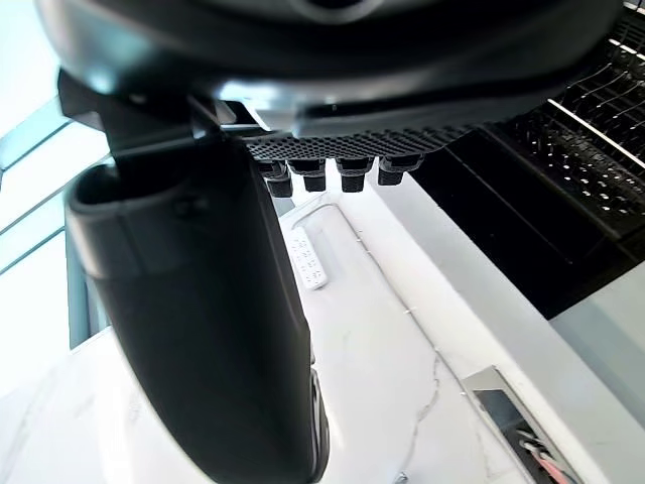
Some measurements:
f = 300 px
1. I'm trying to figure out if pixel column 613, row 328 or pixel column 167, row 418 is closer to the camera. Which?
Pixel column 167, row 418
2. Depth to pixel column 624, row 411, please. [inches] Round it.
7 inches
3. Please tell me whether pixel column 384, row 285 or pixel column 151, row 200 is farther from the camera.
Pixel column 384, row 285
